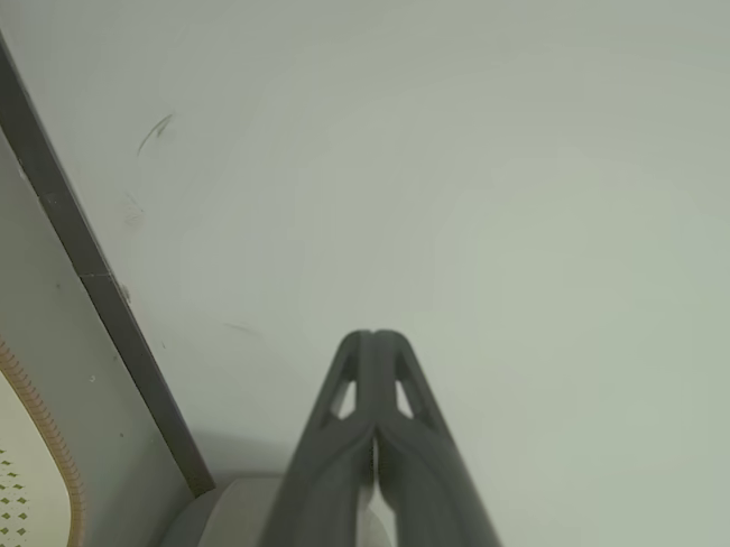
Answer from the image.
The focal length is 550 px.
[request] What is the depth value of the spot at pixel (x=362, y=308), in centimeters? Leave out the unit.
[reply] 64.0
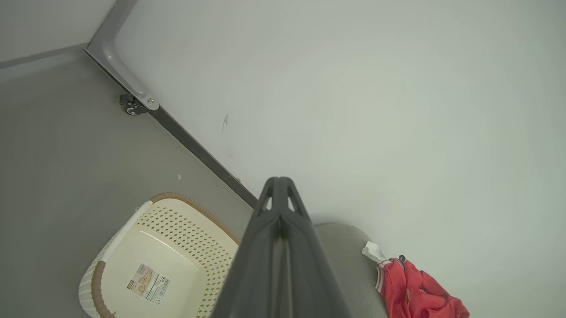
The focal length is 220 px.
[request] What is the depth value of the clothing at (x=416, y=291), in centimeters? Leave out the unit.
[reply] 53.0
